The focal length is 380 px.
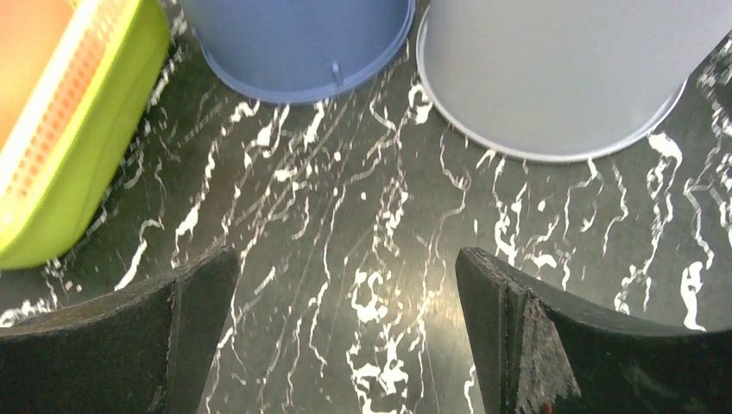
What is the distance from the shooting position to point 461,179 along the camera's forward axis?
0.338 metres

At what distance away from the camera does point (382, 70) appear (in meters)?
0.385

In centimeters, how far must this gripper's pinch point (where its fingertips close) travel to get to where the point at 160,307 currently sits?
7.3

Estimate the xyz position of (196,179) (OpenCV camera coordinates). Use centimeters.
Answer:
(-16.9, -3.1, 37.1)

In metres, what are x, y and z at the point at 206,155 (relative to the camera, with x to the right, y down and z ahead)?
(-0.162, -0.056, 0.378)

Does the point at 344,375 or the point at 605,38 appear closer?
the point at 605,38

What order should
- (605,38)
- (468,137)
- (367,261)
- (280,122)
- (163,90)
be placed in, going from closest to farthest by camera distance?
(605,38), (367,261), (468,137), (280,122), (163,90)

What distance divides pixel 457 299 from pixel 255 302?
17.2 cm

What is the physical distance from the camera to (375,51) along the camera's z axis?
1.203ft

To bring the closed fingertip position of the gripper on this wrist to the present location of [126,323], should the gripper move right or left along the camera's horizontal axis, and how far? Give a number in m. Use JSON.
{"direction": "left", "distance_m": 0.042}

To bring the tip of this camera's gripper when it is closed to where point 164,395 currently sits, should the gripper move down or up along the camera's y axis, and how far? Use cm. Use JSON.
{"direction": "down", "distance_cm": 2.9}

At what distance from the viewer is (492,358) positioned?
0.111 meters

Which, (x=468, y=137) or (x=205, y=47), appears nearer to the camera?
(x=468, y=137)

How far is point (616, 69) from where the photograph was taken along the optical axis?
239 mm

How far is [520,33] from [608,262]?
7.63 inches

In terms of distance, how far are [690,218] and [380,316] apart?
0.267 m

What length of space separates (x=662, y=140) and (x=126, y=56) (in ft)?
1.629

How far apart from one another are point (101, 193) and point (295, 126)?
0.202m

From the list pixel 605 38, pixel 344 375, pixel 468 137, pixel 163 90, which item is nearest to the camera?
pixel 605 38

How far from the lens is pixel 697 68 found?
0.344 meters

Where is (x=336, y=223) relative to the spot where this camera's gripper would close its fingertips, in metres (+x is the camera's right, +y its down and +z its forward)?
(-0.019, -0.005, 0.190)

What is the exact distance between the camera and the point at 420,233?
1.072 feet

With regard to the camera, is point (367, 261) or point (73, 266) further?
point (73, 266)

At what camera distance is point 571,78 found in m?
0.250

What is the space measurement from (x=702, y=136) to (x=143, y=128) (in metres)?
0.538

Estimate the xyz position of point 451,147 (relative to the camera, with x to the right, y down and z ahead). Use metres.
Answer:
(0.080, -0.059, 0.349)

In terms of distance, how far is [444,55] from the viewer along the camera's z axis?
0.324 metres
